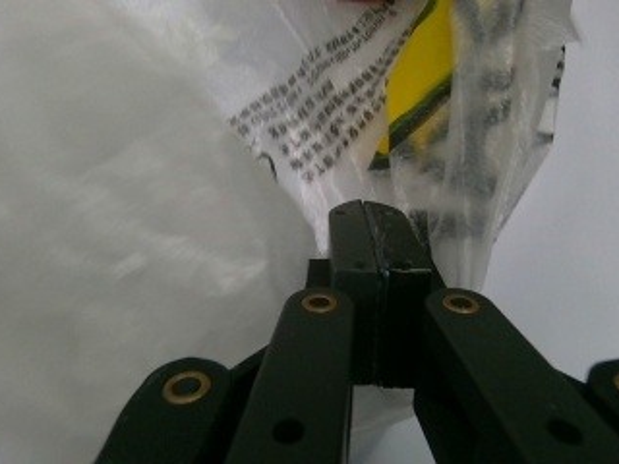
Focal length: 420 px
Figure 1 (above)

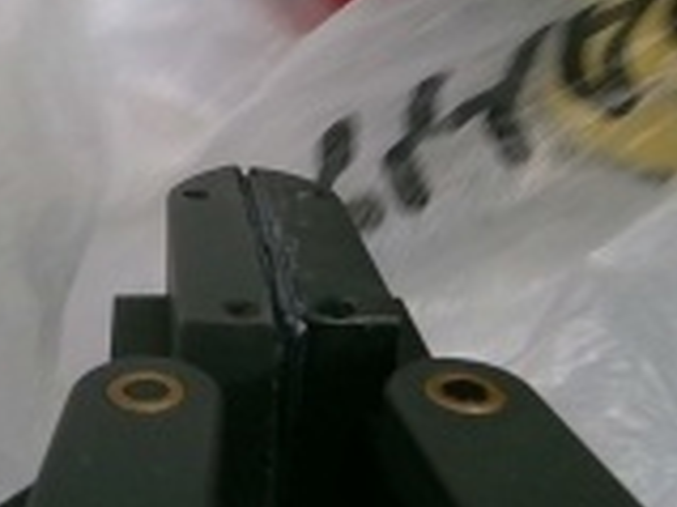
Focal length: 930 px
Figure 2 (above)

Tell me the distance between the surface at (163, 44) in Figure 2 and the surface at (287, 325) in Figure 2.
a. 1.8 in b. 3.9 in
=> b
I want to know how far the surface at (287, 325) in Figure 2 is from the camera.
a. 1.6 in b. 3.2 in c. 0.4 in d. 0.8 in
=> b
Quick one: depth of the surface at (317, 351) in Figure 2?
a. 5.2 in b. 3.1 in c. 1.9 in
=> b
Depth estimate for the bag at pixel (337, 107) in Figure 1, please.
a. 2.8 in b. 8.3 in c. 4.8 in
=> c
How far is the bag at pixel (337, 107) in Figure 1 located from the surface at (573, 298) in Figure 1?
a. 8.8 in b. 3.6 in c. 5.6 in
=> b
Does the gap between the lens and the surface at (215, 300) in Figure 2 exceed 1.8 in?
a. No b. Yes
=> b
